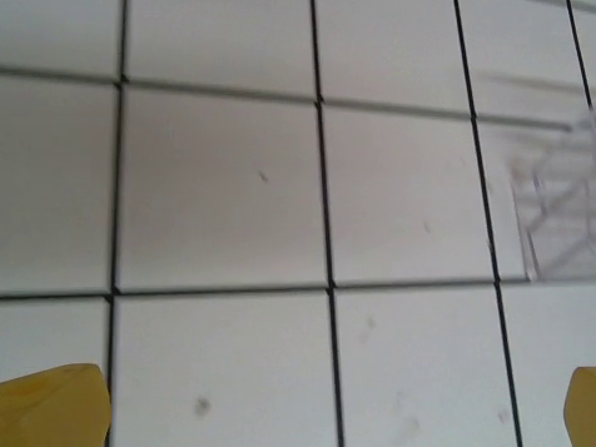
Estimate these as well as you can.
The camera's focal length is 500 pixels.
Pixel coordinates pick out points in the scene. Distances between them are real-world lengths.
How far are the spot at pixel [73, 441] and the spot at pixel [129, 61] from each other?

199 mm.

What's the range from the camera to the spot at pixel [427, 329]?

255 mm.

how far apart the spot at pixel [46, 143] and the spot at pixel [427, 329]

202 mm.

